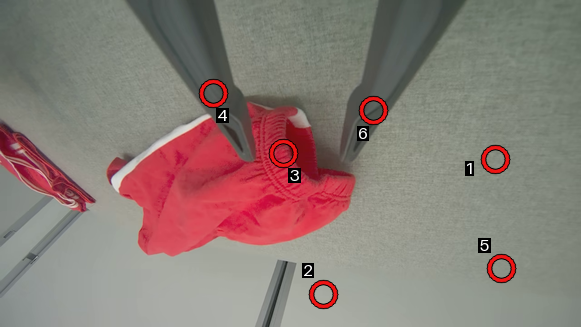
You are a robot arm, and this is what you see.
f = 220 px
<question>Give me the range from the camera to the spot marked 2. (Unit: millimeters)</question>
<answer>616</answer>
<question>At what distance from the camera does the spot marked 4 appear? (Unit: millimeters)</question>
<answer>69</answer>
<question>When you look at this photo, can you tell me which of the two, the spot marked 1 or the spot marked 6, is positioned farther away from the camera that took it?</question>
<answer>spot marked 1</answer>
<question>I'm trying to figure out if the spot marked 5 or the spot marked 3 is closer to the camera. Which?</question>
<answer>spot marked 3</answer>
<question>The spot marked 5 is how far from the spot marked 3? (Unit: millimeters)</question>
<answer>302</answer>
